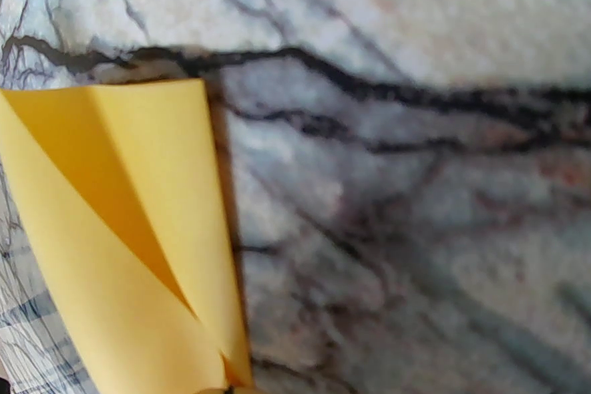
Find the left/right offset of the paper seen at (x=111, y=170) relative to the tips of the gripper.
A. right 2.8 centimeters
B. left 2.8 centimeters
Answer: B. left 2.8 centimeters
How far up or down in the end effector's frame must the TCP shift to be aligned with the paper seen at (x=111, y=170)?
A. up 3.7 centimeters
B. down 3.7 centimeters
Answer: A. up 3.7 centimeters
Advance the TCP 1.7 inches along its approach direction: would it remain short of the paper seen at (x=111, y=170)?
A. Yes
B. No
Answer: B. No
